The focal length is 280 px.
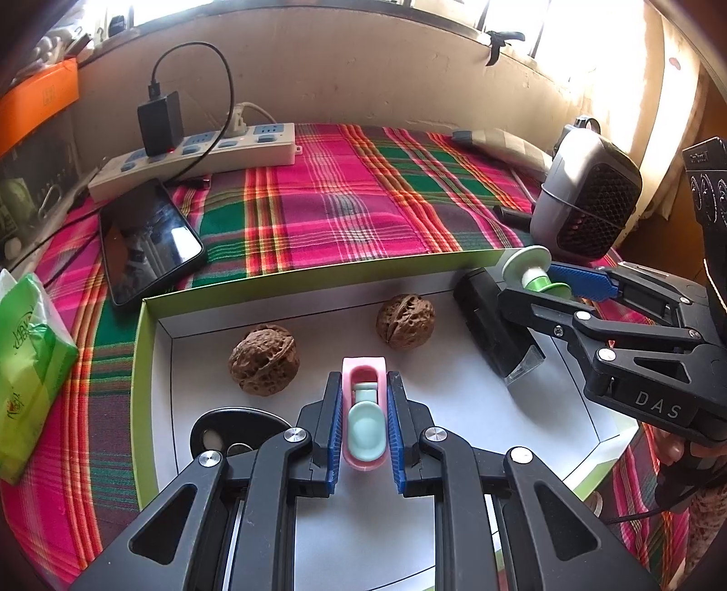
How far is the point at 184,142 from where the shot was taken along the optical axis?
0.228 metres

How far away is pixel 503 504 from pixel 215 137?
0.360m

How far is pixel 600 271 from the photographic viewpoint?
0.393 feet

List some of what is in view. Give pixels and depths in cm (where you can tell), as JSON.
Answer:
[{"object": "power strip", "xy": [193, 153], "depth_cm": 21.0}, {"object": "spool", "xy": [534, 271], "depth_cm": 13.5}, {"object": "dark oval dish", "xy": [236, 430], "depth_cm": 8.7}, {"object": "phone", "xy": [148, 241], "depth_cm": 15.5}, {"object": "green tissue pack", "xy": [27, 373]}]

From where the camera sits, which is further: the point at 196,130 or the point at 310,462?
the point at 196,130

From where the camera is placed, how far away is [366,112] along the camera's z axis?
37.1 cm

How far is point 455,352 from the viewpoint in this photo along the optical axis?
0.491ft

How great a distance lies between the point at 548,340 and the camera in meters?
0.166

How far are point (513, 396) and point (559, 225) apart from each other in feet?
0.537

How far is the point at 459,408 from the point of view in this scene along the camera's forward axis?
131 mm

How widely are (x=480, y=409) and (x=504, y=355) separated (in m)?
0.031

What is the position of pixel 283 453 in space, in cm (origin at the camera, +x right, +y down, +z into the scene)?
(-2.2, 4.0, 6.8)

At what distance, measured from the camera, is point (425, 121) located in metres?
0.402

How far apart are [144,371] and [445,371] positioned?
14.6 cm

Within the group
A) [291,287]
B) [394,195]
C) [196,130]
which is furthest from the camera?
[196,130]

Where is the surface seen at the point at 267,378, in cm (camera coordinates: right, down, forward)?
(-3.9, 2.8, 10.6)

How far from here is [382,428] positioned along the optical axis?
0.098 meters

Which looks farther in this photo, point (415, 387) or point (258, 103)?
point (258, 103)
